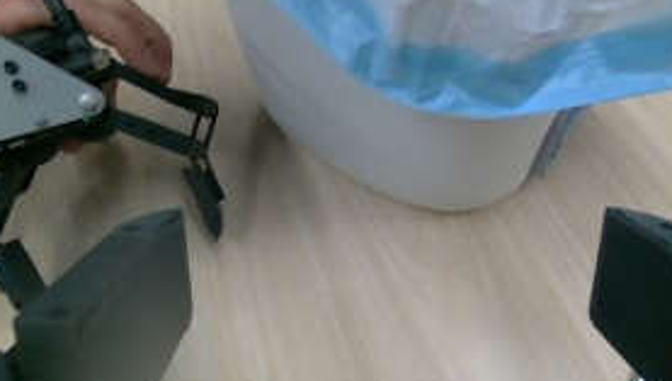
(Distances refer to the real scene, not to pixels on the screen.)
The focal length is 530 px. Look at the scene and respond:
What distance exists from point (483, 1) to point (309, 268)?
0.167m

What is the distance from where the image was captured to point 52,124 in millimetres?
206

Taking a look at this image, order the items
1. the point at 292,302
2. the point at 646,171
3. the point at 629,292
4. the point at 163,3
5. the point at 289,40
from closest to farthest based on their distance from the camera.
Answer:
the point at 629,292
the point at 289,40
the point at 292,302
the point at 646,171
the point at 163,3

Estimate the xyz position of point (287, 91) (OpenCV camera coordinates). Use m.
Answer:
(-0.024, -0.050, 0.268)

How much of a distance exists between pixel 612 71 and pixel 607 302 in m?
0.094

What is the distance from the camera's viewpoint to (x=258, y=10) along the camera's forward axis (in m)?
0.229

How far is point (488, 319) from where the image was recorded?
249mm

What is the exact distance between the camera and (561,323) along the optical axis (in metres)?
0.244

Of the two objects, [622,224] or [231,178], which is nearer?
[622,224]

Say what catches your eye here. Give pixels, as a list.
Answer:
- blue-edged clear bag [559, 47]

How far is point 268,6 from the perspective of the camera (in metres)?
0.219

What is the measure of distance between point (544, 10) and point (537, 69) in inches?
0.71

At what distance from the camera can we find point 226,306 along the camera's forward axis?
0.267 m

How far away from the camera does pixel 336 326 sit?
0.838 ft

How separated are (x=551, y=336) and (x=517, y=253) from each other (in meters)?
0.044

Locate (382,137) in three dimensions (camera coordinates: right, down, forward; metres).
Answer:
(0.021, -0.024, 0.243)

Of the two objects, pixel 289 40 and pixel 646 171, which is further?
pixel 646 171

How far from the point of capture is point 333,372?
0.797 feet
